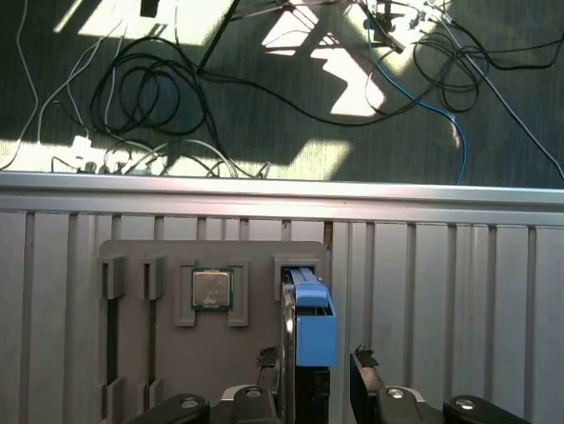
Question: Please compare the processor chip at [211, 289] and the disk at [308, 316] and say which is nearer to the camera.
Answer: The disk

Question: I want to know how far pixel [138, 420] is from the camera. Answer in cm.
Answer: 10 cm

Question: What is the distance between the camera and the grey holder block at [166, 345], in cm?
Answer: 34 cm

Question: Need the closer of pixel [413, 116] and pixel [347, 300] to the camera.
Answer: Pixel [347, 300]

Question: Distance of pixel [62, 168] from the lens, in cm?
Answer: 117 cm

